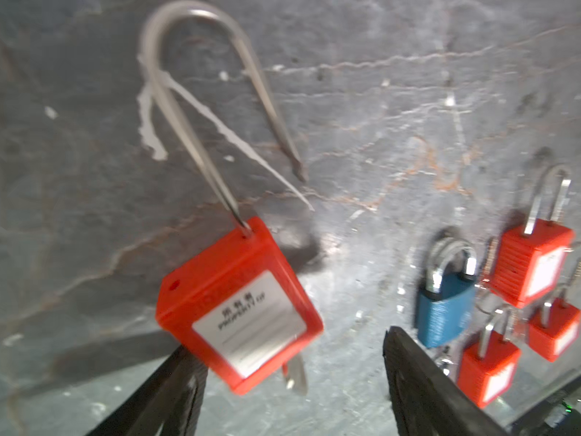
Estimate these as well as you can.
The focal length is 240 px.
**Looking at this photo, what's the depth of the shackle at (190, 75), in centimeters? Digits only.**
6.8

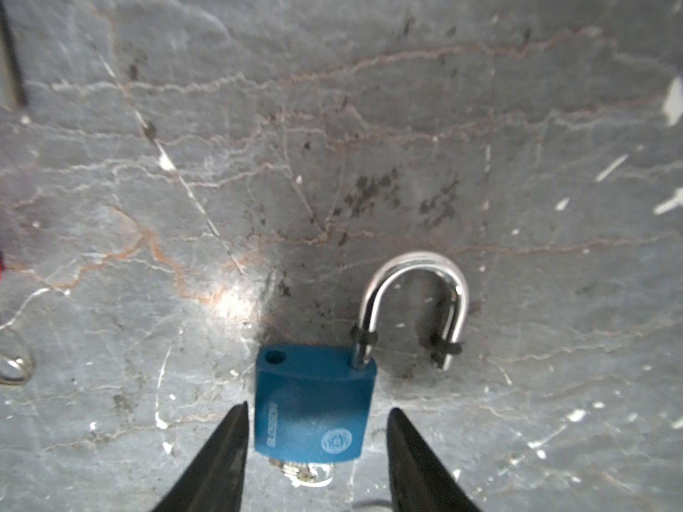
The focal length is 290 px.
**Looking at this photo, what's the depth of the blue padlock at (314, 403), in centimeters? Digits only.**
8.4

